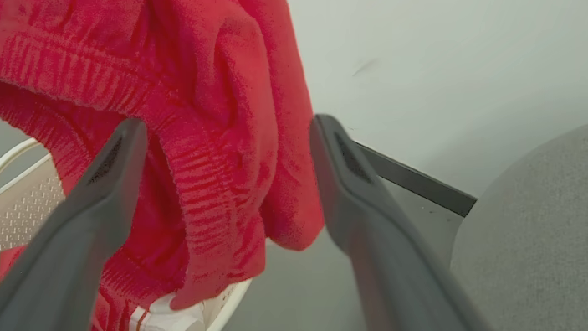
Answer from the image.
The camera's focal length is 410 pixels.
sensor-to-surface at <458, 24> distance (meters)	0.488
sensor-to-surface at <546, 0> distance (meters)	0.449
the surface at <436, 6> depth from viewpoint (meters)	0.484
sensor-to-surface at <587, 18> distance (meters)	0.448
